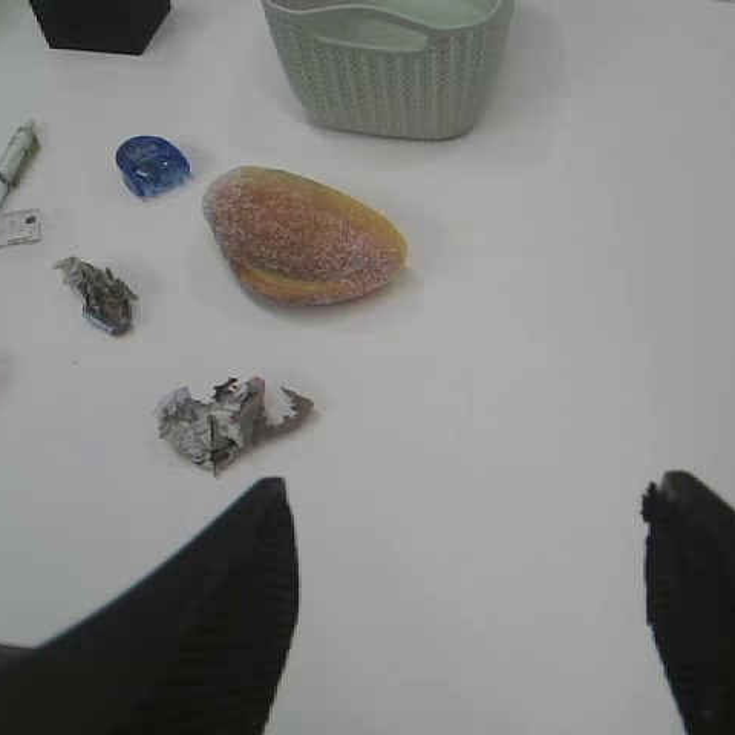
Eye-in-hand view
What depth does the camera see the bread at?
38.2 centimeters.
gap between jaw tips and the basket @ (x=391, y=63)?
38.2 centimeters.
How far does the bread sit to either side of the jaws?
7.8 centimeters to the left.
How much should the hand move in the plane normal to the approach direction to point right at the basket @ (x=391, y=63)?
3.9 centimeters to the left, 3.7 centimeters up.
